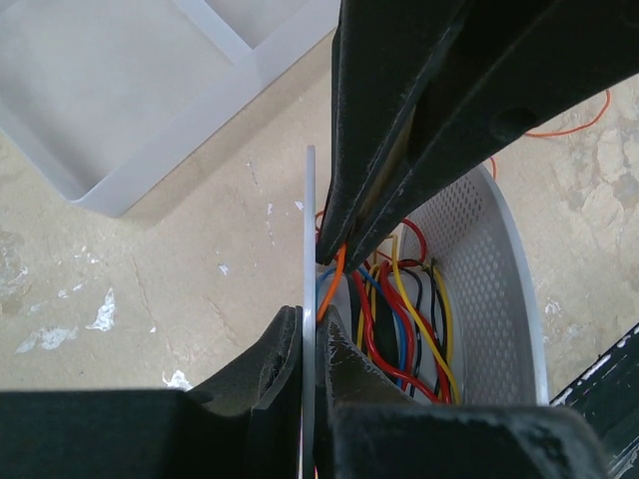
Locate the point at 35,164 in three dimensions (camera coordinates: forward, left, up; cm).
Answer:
(25.5, 16.6, 4.4)

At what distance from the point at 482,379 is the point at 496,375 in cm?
1.2

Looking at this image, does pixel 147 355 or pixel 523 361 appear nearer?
pixel 523 361

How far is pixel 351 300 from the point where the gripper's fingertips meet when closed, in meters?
0.032

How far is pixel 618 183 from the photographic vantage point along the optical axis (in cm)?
33.4

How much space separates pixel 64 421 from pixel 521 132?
0.089 meters

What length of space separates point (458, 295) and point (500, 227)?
39mm

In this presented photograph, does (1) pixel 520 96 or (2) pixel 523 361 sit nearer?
(1) pixel 520 96

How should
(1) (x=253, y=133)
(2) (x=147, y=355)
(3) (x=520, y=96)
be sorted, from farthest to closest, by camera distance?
(1) (x=253, y=133) > (2) (x=147, y=355) > (3) (x=520, y=96)

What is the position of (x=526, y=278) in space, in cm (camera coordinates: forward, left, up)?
(12.2, -6.0, -1.1)

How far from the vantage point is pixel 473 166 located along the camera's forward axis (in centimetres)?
9.8

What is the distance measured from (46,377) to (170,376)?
0.082 m

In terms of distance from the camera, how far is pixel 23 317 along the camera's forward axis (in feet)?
0.978

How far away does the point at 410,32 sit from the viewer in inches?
2.96

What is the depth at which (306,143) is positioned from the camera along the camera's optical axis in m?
0.323

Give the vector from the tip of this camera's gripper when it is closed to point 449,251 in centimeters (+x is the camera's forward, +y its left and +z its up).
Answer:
(2.4, -5.5, 2.1)

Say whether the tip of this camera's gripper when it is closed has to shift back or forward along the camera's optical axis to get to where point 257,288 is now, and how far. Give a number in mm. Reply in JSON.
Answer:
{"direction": "forward", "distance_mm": 161}

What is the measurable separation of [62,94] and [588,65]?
1.137 ft

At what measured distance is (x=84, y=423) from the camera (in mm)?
32

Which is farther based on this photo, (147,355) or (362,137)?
(147,355)

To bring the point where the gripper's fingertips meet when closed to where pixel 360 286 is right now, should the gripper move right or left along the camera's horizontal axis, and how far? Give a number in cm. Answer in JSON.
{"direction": "right", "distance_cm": 2.0}

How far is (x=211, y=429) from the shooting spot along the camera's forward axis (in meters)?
0.042

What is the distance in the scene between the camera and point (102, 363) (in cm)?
29.8

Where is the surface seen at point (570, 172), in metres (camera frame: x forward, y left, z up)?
(0.333, -0.200, 0.054)

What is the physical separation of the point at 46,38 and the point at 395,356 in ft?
1.101

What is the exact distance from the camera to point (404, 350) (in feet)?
0.546

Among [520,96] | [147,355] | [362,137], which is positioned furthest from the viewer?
[147,355]
